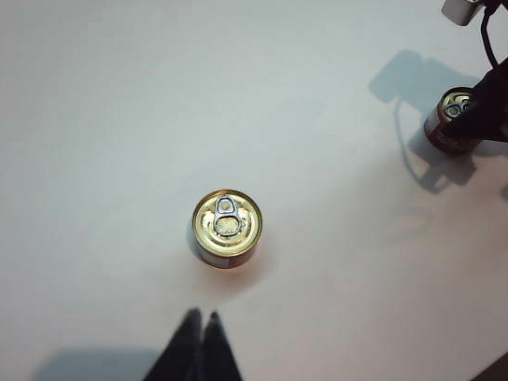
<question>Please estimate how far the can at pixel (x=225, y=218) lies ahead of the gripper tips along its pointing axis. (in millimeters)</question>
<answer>168</answer>
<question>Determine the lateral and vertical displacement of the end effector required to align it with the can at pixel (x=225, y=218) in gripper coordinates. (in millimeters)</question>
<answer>left 6, then down 96</answer>
